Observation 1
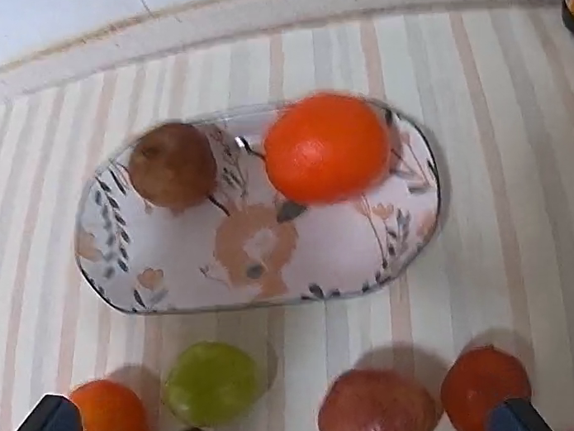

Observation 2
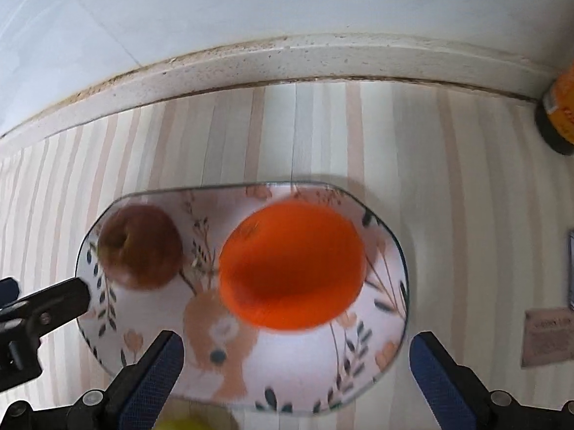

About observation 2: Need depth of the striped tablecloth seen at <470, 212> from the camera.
Approximately 20.9 cm.
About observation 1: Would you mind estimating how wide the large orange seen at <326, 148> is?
Approximately 8.4 cm.
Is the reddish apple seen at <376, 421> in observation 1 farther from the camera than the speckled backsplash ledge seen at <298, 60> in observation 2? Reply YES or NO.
YES.
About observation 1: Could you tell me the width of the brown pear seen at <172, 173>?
Approximately 6.2 cm.
